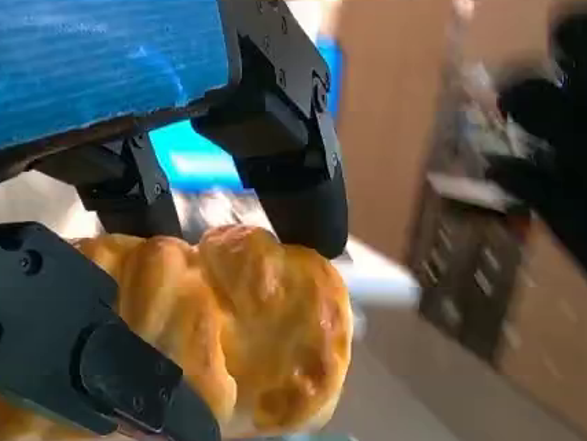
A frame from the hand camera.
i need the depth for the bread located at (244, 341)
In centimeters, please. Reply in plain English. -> That's 14cm.
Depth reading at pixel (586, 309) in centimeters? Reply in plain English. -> That's 247cm.
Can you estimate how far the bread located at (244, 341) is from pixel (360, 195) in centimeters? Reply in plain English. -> roughly 386cm
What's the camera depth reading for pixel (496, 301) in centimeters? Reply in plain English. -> About 298cm from the camera.
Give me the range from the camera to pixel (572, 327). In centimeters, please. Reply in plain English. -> Approximately 252cm.
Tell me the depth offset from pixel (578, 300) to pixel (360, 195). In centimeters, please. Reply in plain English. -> 145cm.
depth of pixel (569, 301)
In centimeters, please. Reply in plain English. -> The camera is 256cm from pixel (569, 301).
